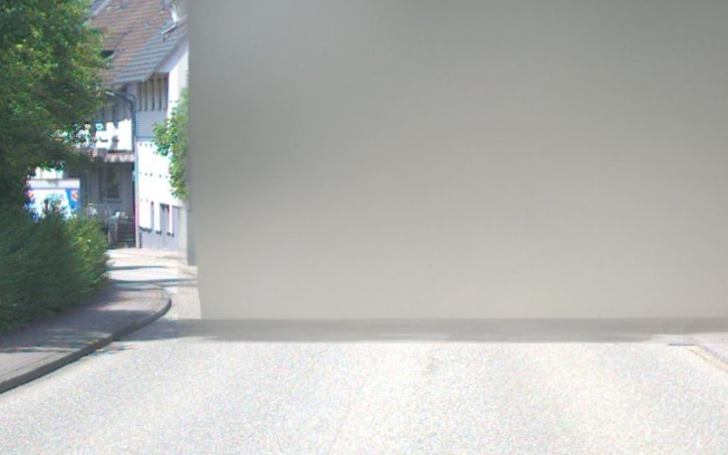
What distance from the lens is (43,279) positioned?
130 feet

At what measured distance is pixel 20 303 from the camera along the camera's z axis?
38.2m

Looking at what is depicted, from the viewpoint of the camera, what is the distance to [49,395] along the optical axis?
1110 inches

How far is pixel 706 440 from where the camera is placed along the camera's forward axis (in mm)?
20925

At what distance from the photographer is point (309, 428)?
22.3 metres
